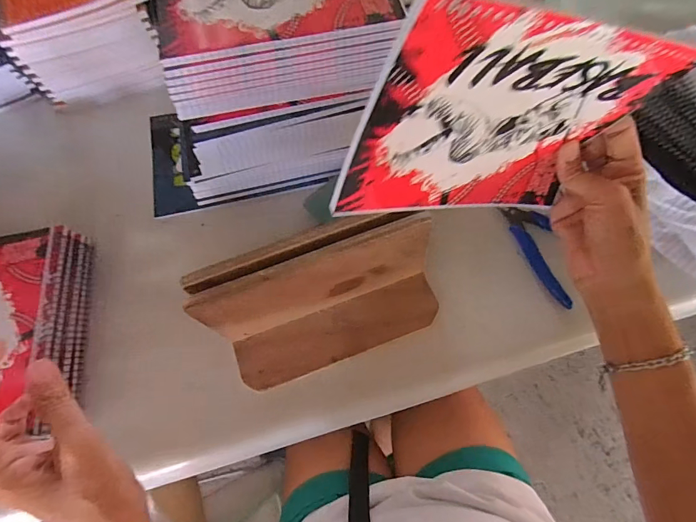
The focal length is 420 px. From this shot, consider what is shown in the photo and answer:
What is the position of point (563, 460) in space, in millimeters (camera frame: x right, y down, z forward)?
(540, 501, 1039)

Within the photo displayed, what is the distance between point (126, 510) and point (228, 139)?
11.49 inches

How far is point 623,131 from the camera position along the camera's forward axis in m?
0.31

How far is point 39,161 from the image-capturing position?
51.0 centimetres

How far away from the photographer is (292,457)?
55.5 centimetres

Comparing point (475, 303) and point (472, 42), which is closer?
point (472, 42)

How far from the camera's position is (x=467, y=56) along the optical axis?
20.6 centimetres

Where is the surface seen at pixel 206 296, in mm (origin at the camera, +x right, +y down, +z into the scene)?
(-104, 26, 305)

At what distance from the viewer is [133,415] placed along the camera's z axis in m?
0.38

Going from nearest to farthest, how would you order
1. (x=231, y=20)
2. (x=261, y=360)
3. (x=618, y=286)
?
1. (x=618, y=286)
2. (x=231, y=20)
3. (x=261, y=360)

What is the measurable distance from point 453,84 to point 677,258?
286 millimetres

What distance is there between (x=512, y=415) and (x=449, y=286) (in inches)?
34.11

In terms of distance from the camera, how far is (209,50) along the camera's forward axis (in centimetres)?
32.4

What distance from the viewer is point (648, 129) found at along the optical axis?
0.46 metres

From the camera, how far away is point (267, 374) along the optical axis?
39.0cm

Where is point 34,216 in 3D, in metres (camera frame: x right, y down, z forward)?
(-0.359, -0.051, 0.476)

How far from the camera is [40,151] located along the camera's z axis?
20.31 inches

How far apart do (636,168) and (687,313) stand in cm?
26.0

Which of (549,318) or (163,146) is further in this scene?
(163,146)

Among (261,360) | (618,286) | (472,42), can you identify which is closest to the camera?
(472,42)

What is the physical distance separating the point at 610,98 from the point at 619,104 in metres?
0.02
